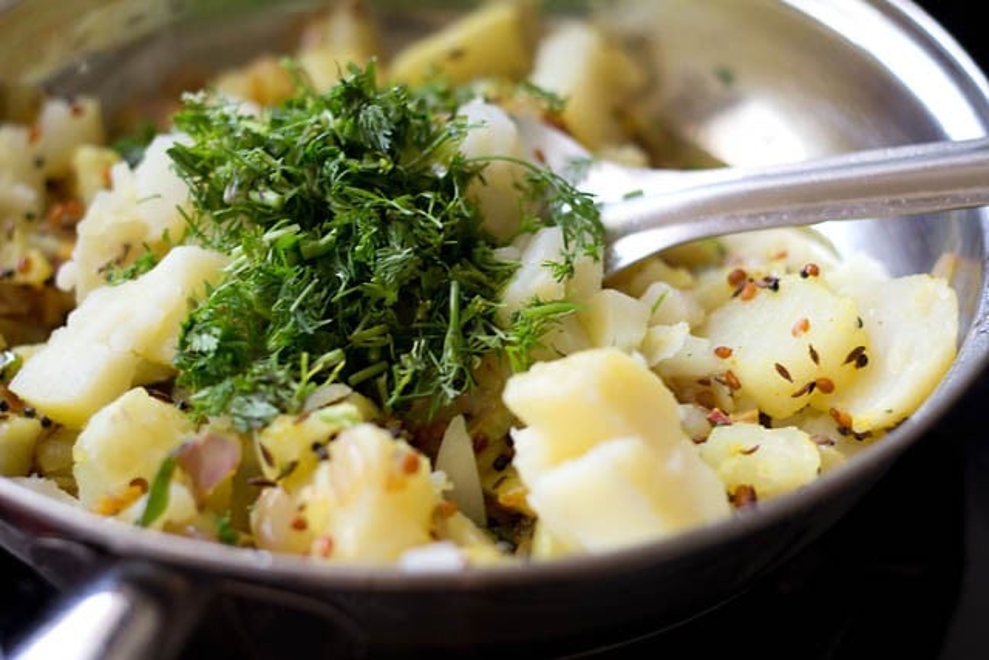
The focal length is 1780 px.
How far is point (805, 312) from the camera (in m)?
0.402
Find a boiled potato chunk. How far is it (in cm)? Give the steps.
Location: (608, 452)
Edges: (523, 373), (683, 526)
Span in the image = √((683 − 523)² + (526 − 373)²) = 221 px
Physical span ≈ 4.3 cm
Depth = focal length × physical span / span in the image = 1780 × 4.3 / 221 = 34.6 cm
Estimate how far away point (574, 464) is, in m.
0.341
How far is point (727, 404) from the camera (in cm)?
40.2
